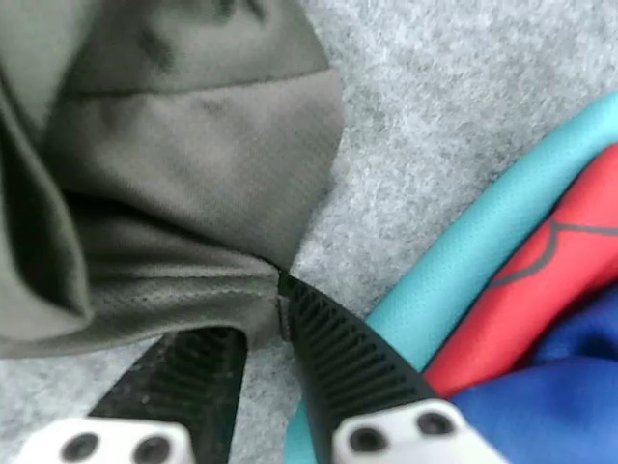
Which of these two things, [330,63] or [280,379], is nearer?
[330,63]

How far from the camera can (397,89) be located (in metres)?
0.115

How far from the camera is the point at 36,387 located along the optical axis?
11.5 centimetres

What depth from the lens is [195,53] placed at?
9.7 cm

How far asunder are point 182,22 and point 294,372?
97 millimetres

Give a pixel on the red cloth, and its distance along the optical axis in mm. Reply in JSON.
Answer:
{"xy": [571, 280], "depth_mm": 102}

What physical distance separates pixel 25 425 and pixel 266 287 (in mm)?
74

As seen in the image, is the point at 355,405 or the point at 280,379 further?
the point at 280,379

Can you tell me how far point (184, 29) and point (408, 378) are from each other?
0.288ft

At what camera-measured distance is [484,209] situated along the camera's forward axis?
4.69 inches

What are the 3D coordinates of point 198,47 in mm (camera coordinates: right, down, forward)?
(-23, -39, 97)

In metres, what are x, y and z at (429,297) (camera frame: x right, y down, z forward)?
(0.034, 0.019, 0.117)

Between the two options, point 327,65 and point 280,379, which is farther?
point 280,379

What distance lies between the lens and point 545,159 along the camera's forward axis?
11.6 cm

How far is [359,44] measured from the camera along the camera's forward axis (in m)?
0.110

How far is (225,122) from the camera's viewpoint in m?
0.102

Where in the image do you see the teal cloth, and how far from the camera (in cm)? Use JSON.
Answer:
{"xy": [455, 256], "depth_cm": 11.8}

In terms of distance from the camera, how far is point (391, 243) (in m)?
0.126
